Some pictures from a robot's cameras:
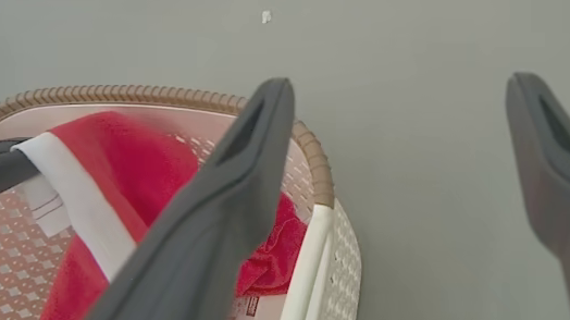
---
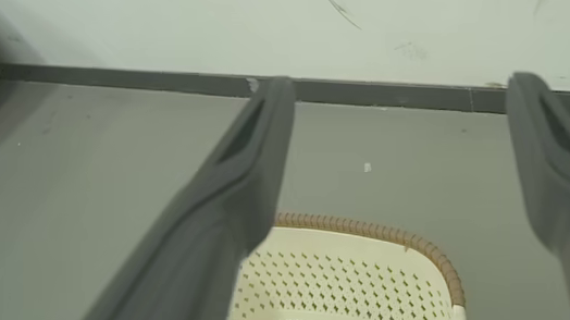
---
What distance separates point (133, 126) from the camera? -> 92.0 centimeters
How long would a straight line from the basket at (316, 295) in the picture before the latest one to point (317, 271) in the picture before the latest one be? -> 1.1 centimeters
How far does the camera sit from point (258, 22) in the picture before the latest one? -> 59.8 centimeters
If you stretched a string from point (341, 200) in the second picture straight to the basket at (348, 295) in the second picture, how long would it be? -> 15.6 centimeters
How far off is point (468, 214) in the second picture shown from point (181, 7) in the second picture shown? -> 48.1 centimeters
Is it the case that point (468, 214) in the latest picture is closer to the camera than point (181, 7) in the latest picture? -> Yes
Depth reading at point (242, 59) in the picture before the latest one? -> 58.5 centimeters
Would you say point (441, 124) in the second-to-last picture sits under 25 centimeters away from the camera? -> No
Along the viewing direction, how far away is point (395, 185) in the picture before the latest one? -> 45.9 centimeters
